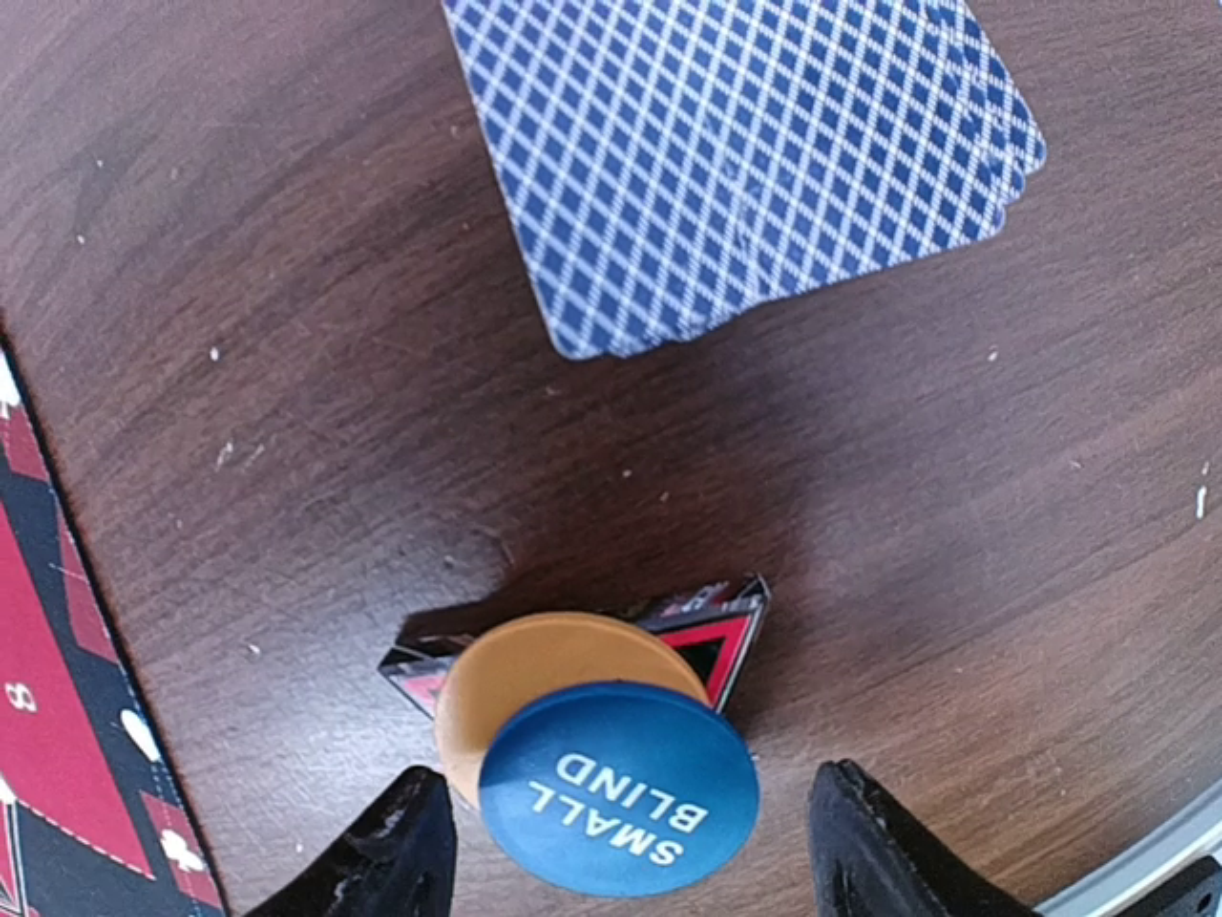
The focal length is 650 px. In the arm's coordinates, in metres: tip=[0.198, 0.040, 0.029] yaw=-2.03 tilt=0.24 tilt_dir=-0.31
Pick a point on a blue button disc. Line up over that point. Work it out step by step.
Blue button disc: pixel (615, 788)
Going straight down, the gripper lands at: (630, 801)
Error right in the picture ≈ -0.003 m
Error up in the picture ≈ 0.005 m
Picture right, in the arm's axes = (cos(yaw), sin(yaw)) = (cos(-2.03), sin(-2.03)) = (-0.443, -0.896)
Picture up, in the arm's axes = (-sin(yaw), cos(yaw)) = (0.896, -0.443)
Move = error right × picture right + error up × picture up = -0.003 × (-0.443, -0.896) + 0.005 × (0.896, -0.443) = (0.006, 0.000) m
Goal = tip + move = (0.198, 0.040) + (0.006, 0.000) = (0.204, 0.040) m
Length of the move = √(0.006² + 0.000²) = 0.006 m
Lined up before moving (within 0.02 m)? 0.006 < 0.02, so yes
